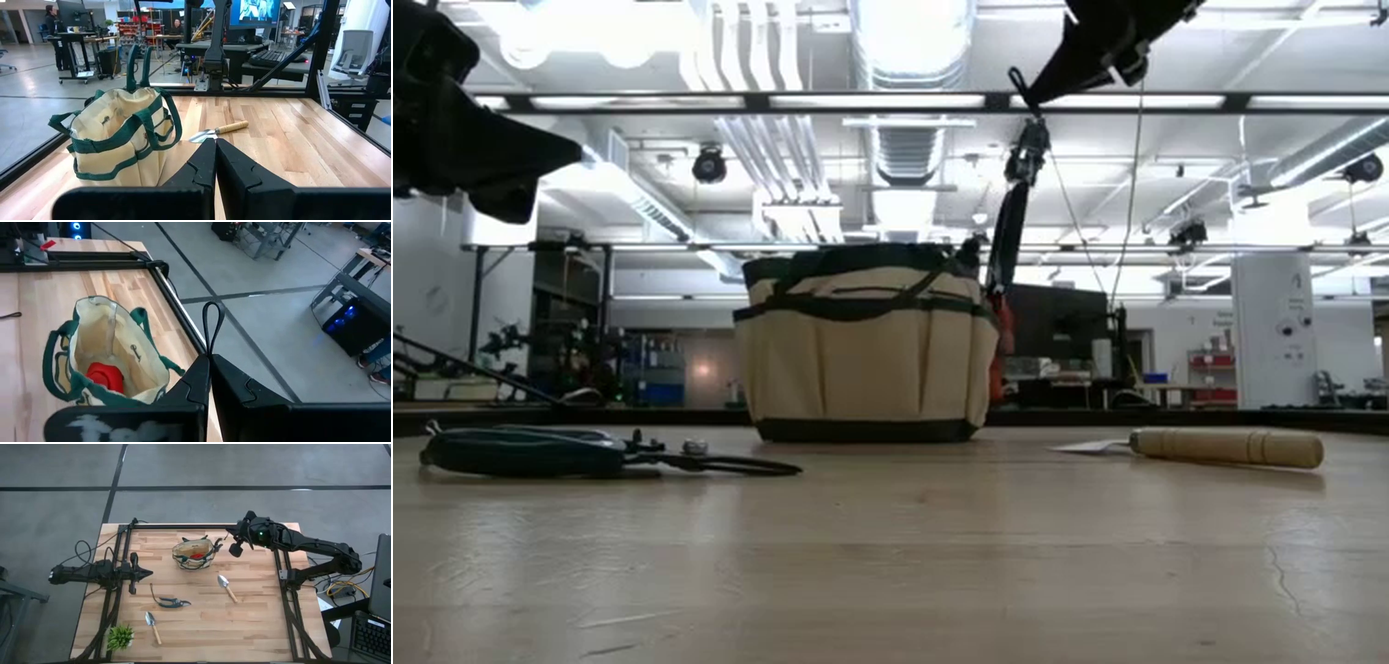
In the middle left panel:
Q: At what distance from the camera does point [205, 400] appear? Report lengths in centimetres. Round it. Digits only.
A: 6
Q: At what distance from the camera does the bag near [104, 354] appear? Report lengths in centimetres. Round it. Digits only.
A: 40
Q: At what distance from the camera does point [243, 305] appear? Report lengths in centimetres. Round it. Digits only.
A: 230
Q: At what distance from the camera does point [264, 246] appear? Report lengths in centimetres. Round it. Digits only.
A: 322
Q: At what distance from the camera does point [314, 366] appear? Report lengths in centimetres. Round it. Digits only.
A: 196
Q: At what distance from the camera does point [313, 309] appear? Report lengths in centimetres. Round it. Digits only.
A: 274
